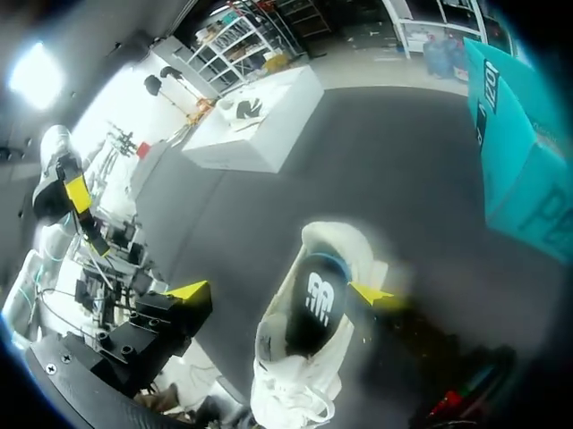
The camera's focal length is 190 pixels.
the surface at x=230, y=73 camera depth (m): 3.567
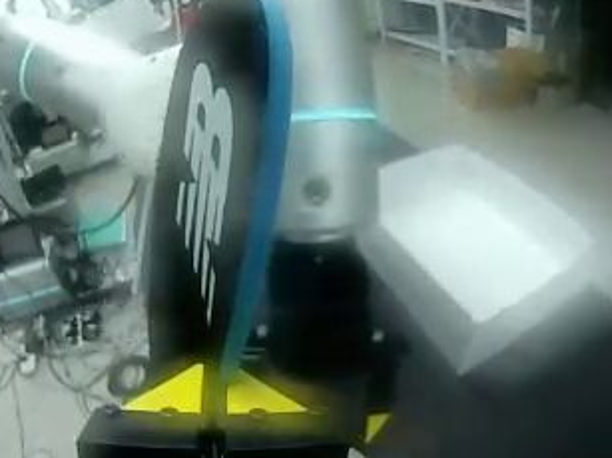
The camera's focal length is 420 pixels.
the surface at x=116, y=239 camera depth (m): 2.006
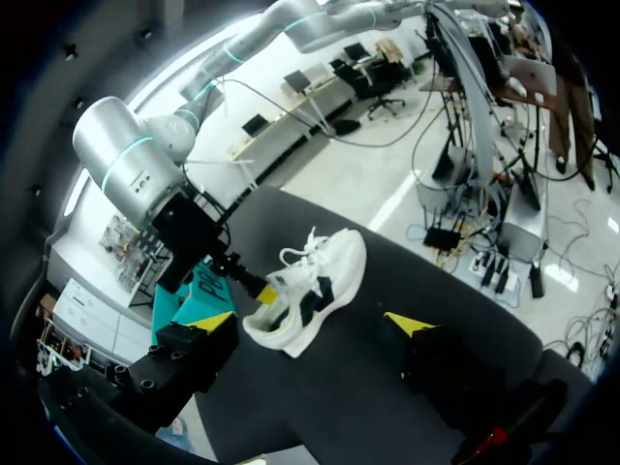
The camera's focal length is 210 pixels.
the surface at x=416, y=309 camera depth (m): 0.290
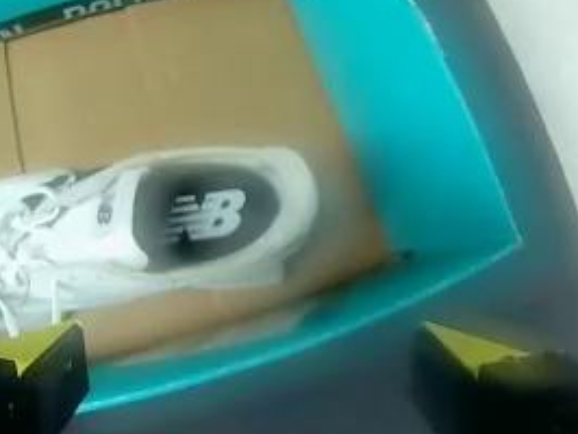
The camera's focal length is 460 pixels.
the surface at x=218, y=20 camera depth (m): 0.361
